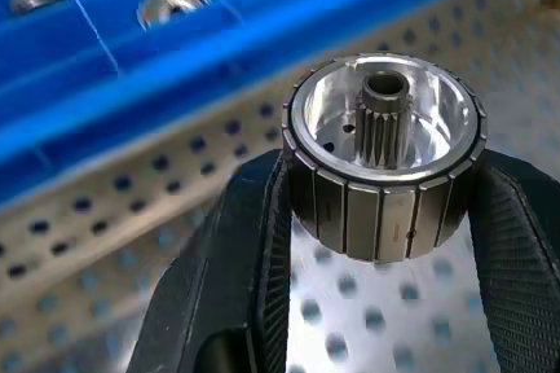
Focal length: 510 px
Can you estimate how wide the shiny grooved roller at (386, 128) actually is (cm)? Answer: Something like 3.2 centimetres.
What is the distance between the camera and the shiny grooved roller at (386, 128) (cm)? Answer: Approximately 8.8 centimetres.
